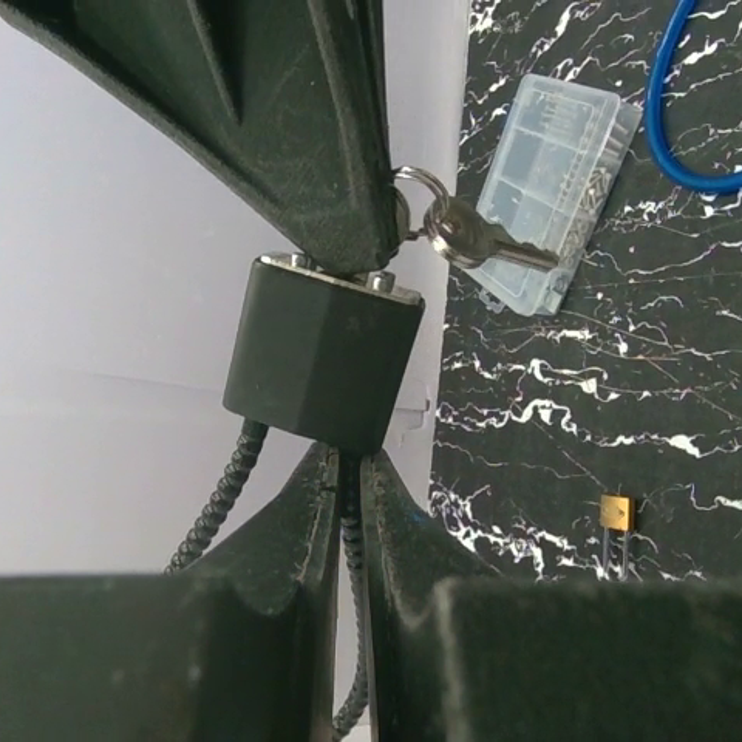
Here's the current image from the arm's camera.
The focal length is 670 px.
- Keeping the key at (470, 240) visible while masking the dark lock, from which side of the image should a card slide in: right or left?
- Left
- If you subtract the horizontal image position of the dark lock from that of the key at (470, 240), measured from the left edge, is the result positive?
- Yes
